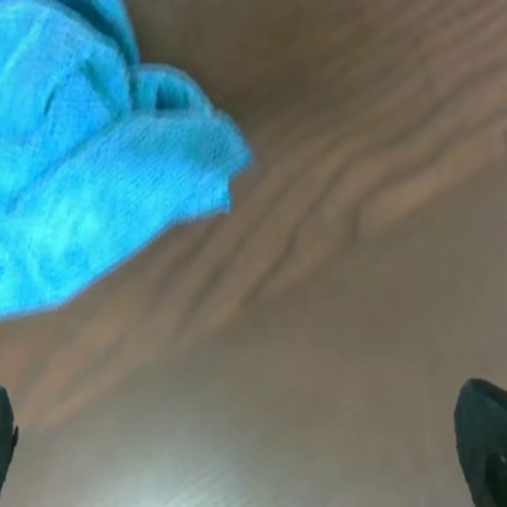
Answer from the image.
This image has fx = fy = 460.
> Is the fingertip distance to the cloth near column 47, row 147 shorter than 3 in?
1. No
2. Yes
1. No
